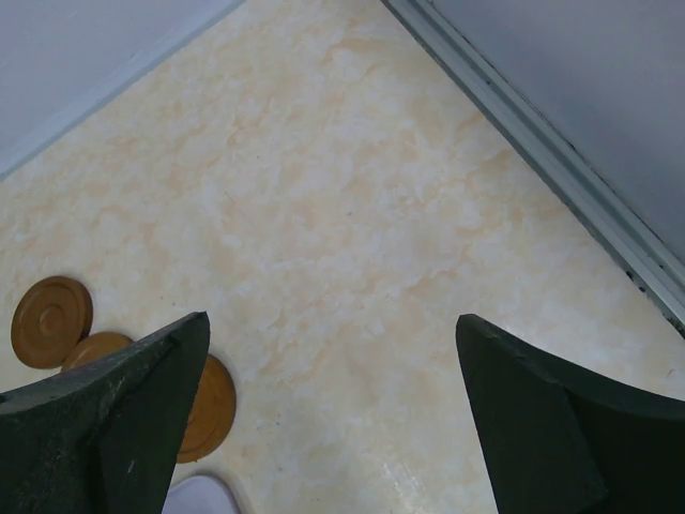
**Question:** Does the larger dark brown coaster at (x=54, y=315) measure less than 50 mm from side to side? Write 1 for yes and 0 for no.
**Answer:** 0

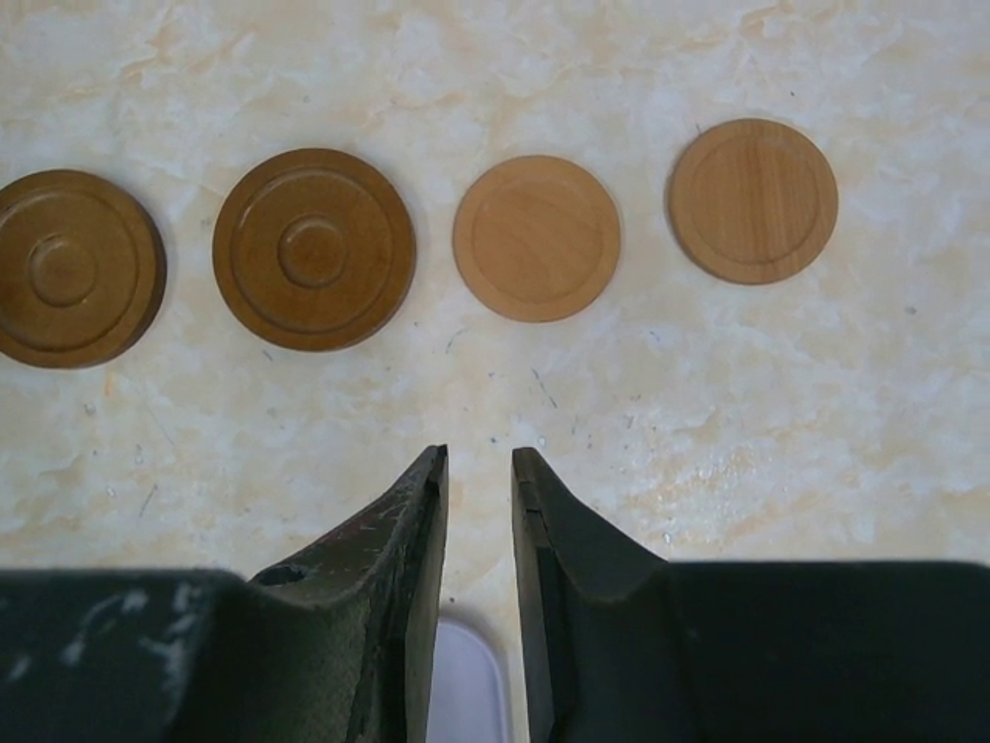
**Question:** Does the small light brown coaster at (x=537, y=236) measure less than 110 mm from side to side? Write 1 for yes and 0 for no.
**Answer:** 1

